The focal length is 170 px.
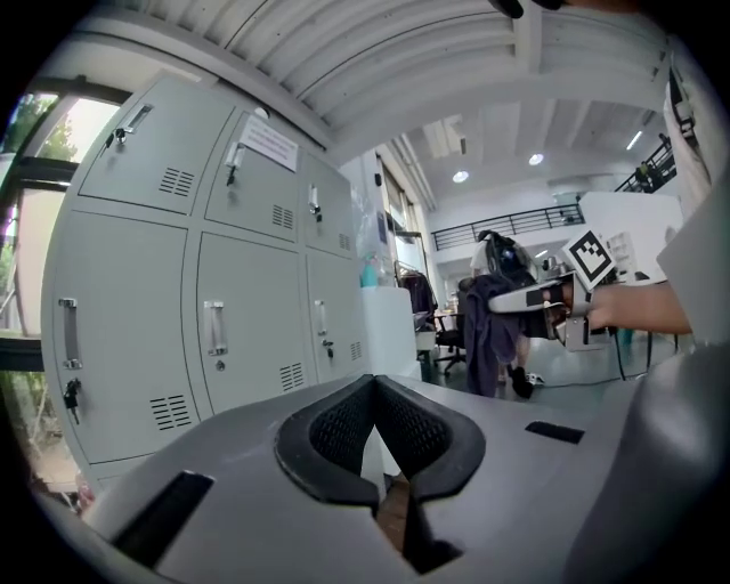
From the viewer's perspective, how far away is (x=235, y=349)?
309 millimetres

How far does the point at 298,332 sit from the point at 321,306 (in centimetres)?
11.9

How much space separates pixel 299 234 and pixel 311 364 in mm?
406

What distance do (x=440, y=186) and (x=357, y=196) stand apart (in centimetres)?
630.8

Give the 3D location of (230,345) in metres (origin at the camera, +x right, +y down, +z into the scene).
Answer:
(-0.294, 0.116, 0.303)

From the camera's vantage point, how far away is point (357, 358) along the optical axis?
0.671 meters

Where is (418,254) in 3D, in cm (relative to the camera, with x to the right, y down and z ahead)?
(118.3, -86.6, 398.8)

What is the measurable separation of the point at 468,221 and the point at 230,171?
688.5 centimetres

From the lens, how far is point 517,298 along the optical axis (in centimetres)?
19.0

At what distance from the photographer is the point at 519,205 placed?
173.96 inches

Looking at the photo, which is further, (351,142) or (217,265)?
(351,142)

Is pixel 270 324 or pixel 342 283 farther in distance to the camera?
pixel 342 283

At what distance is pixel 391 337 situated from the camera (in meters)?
0.843

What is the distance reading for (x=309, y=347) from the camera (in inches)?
19.13

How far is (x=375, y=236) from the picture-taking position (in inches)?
46.16

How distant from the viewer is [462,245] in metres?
5.704

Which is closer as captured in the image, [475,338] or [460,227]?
[475,338]
